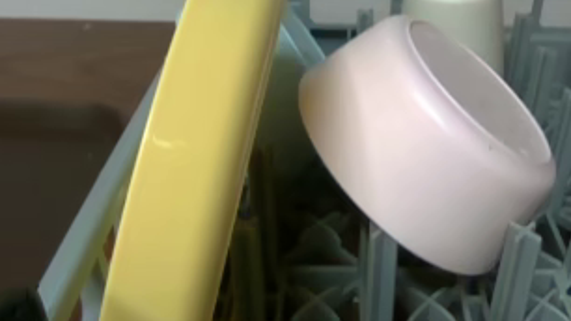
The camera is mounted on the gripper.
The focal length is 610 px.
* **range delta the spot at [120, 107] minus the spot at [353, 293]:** 178 mm
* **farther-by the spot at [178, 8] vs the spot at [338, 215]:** 273 mm
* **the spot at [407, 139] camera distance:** 215 mm
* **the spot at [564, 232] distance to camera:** 336 mm
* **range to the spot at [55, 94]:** 503 mm
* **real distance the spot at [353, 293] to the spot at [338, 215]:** 49 mm
